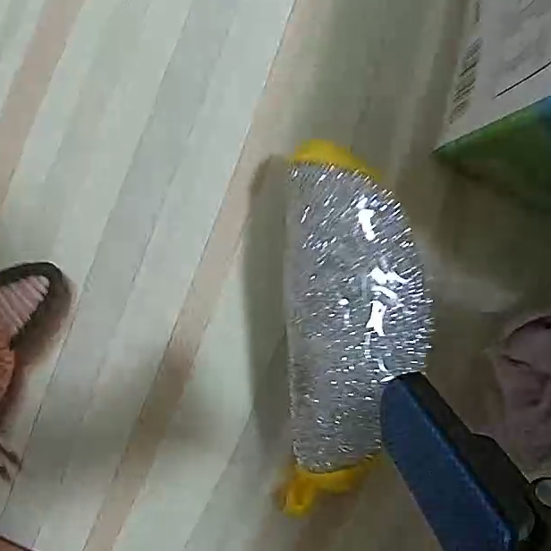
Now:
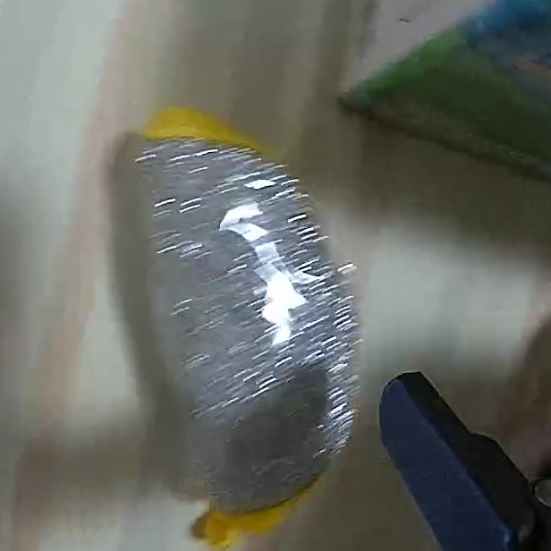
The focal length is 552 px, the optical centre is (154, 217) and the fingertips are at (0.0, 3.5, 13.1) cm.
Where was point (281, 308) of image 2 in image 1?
[380, 304]
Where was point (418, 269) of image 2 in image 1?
[479, 295]
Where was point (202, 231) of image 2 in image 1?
[333, 235]
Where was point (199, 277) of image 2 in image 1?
[323, 272]
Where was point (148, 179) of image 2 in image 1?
[296, 192]
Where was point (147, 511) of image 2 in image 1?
[237, 475]
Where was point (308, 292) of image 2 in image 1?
[402, 292]
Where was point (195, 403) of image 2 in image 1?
[306, 372]
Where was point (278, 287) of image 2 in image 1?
[381, 286]
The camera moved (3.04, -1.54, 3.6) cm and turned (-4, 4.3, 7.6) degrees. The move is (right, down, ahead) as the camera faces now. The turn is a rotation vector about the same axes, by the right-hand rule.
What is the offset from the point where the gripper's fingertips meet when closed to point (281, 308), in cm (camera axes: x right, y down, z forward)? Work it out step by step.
In image 1: (380, 304)
Lens distortion: large, but it has little effect on this depth
Without the rotation = (380, 304) rotated by (4, -4.3, -7.6) degrees = (338, 236)
Shift in y = 236 − 308 = -72 px
Pixels from centre = 236 − 217 = 19 px
Depth = (focal length × move down − pixels from centre × move ahead) / shift = (552 × (-1.54) − 19 × 3.6) / (-72) = (-850.08 − 68.4) / (-72) = -918.48 / (-72) = 12.8 cm
Right of the camera = (x − centre x) × depth / focal length = (281 − 154) × 12.8 / 552 = 2.9 cm
Down from the camera = (y − centre y) × depth / focal length = (308 − 217) × 12.8 / 552 = 2.1 cm
Offset = (right, down, depth) − fingertips = (2.9, 2.1, 12.8) − (0.0, 3.5, 13.1) = (2.9, -1.4, -0.3) cm
If I closed now, would that point be between the fingertips? maybe
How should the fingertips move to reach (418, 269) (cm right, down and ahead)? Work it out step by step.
In image 1: (479, 295)
Lens distortion: large, but it has little effect on this depth
Without the rotation = (479, 295) rotated by (4, -4.3, -7.6) degrees = (429, 215)
Shift in y = 215 − 269 = -54 px
Pixels from centre = 215 − 217 = -2 px
Depth = (focal length × move down − pixels from centre × move ahead) / shift = (552 × (-1.54) − (-2) × 3.6) / (-54) = (-850.08 − (-7.2)) / (-54) = -842.88 / (-54) = 15.6 cm
Right of the camera ≈ 8.2 cm
Down from the camera ≈ 1.6 cm
Offset = (right, down, depth) − fingertips = (8.2, 1.6, 15.6) − (0.0, 3.5, 13.1) = (8.2, -1.9, 2.5) cm
If I closed now, would that point be between the fingertips? no
